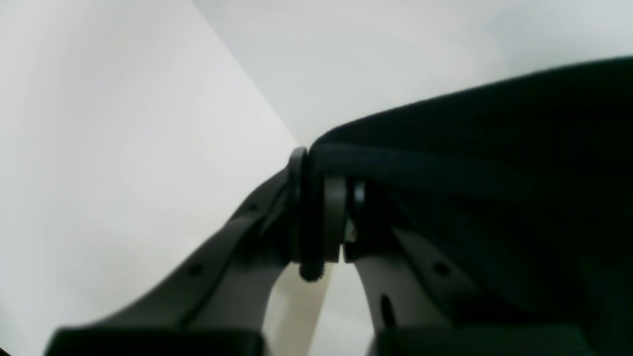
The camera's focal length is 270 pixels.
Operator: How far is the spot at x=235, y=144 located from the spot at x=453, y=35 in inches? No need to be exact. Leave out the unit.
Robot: 16
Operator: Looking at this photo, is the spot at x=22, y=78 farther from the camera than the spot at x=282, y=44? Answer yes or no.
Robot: No.
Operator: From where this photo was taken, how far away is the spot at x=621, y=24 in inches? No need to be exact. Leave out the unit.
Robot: 13
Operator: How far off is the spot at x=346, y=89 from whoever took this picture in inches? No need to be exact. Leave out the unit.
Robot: 20
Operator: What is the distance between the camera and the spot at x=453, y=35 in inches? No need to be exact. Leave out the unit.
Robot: 16
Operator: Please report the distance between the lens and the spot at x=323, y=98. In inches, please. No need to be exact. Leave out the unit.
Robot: 21
